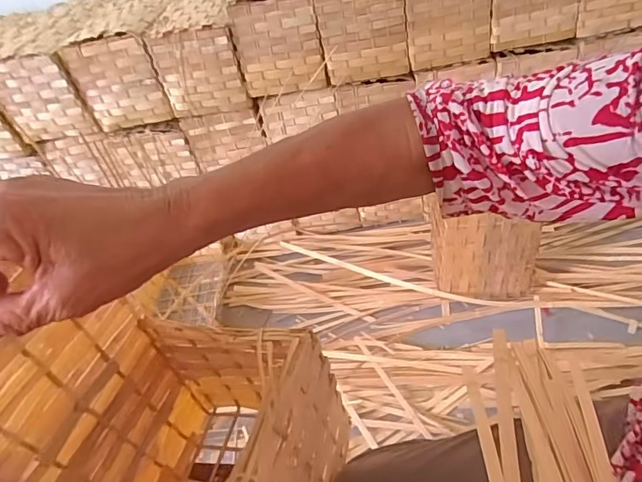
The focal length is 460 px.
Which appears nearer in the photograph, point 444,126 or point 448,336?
point 444,126

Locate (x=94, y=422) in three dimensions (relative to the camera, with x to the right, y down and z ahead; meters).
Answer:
(-0.197, 0.157, 0.434)

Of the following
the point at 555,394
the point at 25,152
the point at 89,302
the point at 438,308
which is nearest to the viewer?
the point at 89,302

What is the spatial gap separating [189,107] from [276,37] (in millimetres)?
275

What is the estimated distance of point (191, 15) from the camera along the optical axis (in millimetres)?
1027

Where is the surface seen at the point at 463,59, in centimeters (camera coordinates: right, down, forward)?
(32.1, -40.8, 97.2)

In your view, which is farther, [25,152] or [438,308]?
[25,152]

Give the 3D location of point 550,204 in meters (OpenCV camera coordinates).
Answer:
(0.159, -0.026, 0.304)

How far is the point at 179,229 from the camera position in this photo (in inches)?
10.41

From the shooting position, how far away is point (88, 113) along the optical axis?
1114mm

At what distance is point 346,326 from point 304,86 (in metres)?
0.571

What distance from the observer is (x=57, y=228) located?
23.9 cm

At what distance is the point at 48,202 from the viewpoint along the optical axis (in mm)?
243

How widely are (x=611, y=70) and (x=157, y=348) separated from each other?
475 mm

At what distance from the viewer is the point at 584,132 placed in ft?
0.796

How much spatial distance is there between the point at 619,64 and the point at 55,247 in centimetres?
31.4

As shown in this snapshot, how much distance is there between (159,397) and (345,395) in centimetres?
53.0

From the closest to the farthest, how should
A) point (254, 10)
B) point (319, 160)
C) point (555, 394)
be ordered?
point (319, 160), point (555, 394), point (254, 10)

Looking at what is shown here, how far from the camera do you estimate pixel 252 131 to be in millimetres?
1141

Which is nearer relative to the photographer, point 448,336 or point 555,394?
point 555,394

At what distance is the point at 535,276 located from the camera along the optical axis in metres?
1.016

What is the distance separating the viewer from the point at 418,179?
0.323m

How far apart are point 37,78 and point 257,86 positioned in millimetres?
497
